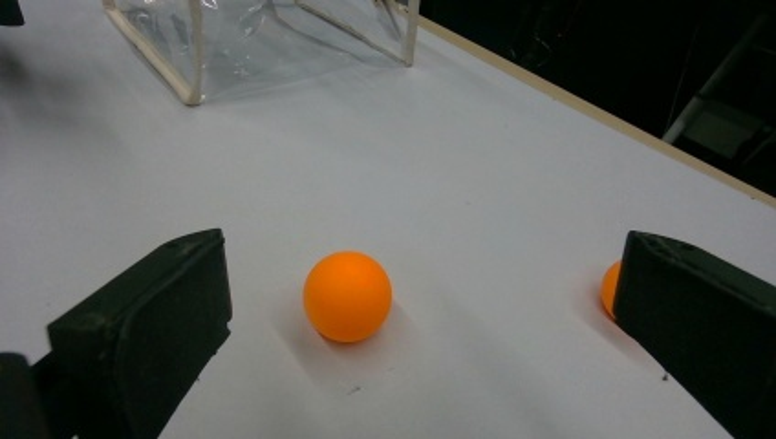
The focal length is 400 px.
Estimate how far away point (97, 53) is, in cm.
33.6
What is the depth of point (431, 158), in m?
0.309
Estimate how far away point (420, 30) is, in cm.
53.3
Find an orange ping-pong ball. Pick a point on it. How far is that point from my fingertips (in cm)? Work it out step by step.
Where the fingertips would meet: pixel (418, 242), depth: about 11.2 cm
Orange ping-pong ball: pixel (348, 297), depth: about 16.3 cm
Forward = object depth - fingertip depth = 16.3 - 11.2 = 5.1 cm
Right of the fingertips: about -2.5 cm
Down from the fingertips: about 2.6 cm
Distance = sqrt(forward^2 + right^2 + down^2) = sqrt(5.1^2 + (-2.5)^2 + 2.6^2) = 6.2 cm
